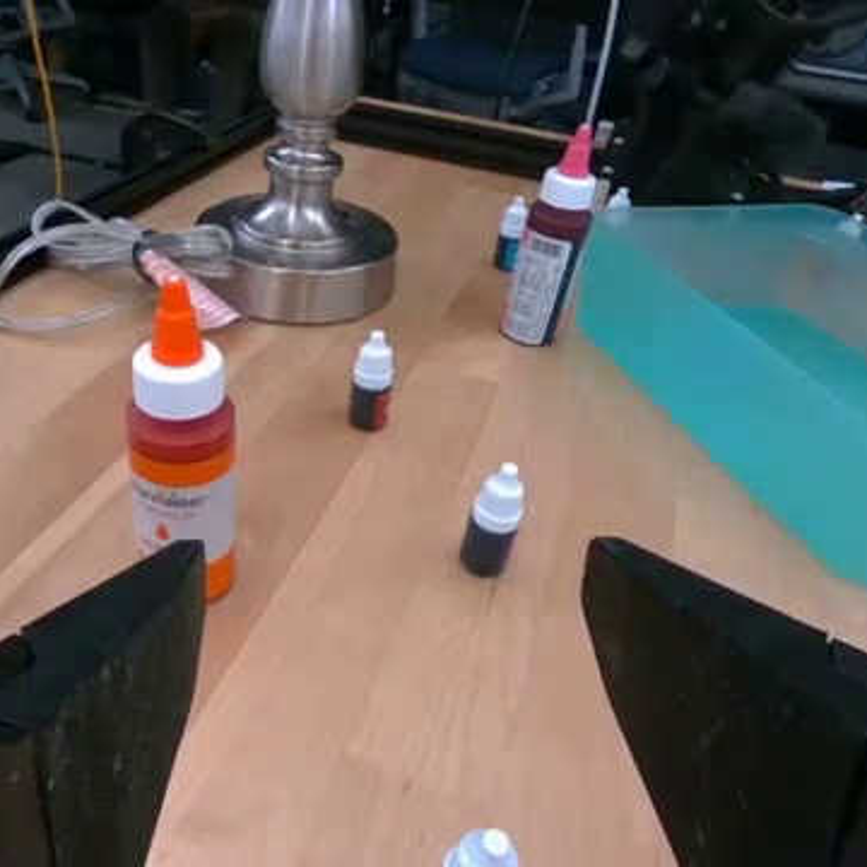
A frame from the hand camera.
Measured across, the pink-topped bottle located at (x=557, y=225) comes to 31 millimeters.
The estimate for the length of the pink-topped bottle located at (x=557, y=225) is 119 millimeters.
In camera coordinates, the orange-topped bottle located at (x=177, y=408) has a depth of 232 millimeters.
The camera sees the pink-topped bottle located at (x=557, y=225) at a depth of 412 millimeters.
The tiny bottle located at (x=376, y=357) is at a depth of 358 millimeters.
